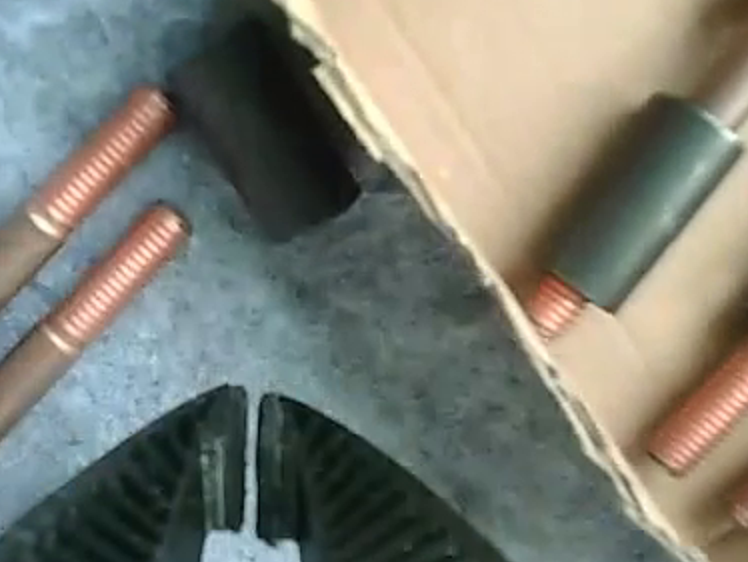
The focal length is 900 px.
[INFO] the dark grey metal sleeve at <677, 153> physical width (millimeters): 15
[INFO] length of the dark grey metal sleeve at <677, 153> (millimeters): 34
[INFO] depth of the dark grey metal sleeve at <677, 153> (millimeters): 141
